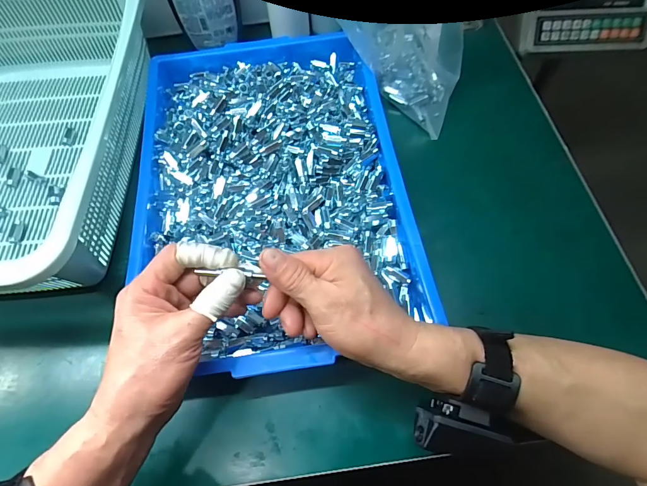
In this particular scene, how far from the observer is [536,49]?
728 millimetres

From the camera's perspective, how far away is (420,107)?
0.490m

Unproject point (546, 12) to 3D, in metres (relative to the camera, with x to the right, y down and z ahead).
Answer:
(0.416, -0.430, 0.703)

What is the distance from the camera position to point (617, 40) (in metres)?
0.722

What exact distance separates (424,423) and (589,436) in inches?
4.37

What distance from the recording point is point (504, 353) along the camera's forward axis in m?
0.272

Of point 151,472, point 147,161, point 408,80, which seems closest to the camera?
point 151,472

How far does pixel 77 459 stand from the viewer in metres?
0.231

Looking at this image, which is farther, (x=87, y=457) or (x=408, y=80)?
(x=408, y=80)

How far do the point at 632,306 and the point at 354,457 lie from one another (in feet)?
1.001

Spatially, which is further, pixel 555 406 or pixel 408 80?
pixel 408 80

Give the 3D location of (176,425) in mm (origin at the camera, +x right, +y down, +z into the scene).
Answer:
(-136, 168, 347)

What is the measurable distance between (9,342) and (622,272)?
632 millimetres

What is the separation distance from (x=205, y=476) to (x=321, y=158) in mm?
327

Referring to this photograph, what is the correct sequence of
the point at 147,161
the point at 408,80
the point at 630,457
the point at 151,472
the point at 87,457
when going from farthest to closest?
the point at 408,80 → the point at 147,161 → the point at 151,472 → the point at 630,457 → the point at 87,457

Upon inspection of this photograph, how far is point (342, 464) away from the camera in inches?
13.27

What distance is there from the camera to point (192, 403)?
1.162 feet

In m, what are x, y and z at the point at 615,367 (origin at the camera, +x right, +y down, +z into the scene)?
(0.202, 0.086, 0.261)

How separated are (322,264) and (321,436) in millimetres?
168

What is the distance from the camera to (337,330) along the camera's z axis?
0.877 ft

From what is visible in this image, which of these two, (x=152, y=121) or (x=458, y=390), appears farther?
(x=152, y=121)

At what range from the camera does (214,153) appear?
0.424 metres

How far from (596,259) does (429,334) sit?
0.229 meters
